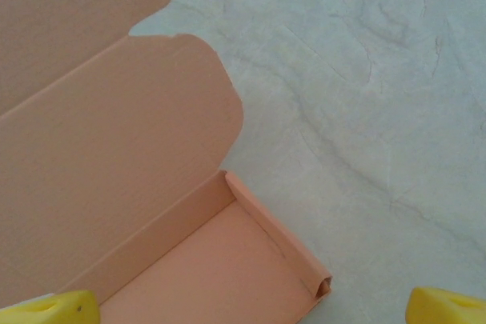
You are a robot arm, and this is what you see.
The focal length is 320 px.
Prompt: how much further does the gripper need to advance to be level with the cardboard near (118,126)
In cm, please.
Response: Approx. 11 centimetres

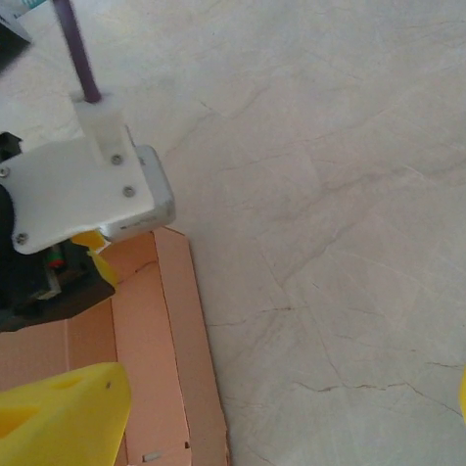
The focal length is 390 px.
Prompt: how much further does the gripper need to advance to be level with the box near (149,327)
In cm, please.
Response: Approx. 18 centimetres

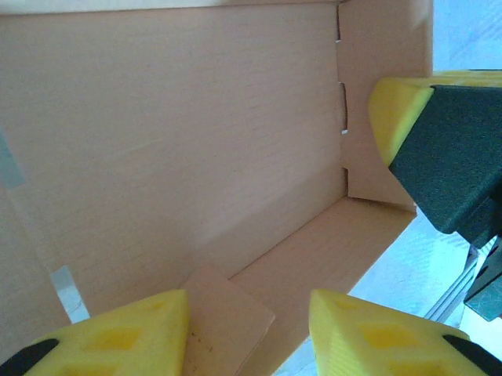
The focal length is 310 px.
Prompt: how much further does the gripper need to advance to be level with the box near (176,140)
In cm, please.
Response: Approx. 3 centimetres

